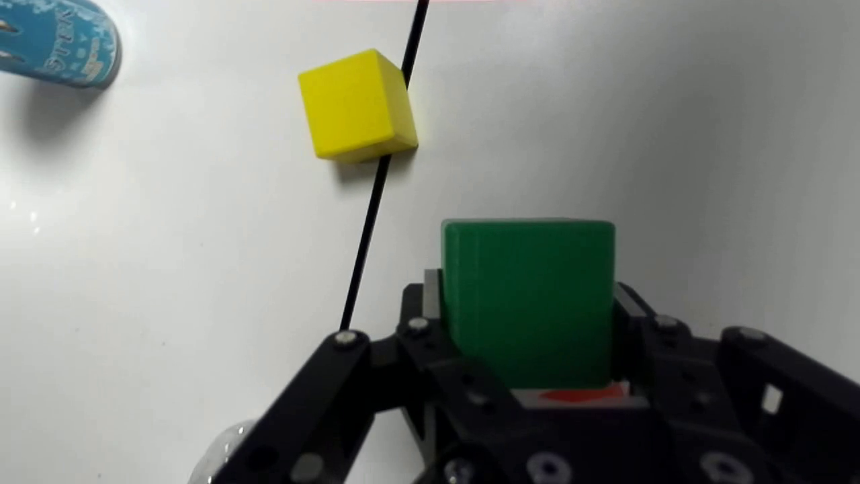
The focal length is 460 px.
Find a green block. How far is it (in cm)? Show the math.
Pixel: (527, 267)
Opposite edges: (443, 303), (611, 303)
Size in the image = 611 - 443 = 168 px
Physical size ≈ 4.9 cm
Distance = focal length × physical size / size in the image = 460 × 4.9 / 168 = 13.4 cm
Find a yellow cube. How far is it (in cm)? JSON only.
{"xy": [353, 89], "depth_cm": 25.1}
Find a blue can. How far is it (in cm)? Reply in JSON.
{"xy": [58, 32], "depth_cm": 29.3}
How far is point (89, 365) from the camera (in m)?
0.383
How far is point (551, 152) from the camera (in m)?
0.278
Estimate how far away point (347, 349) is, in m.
0.116
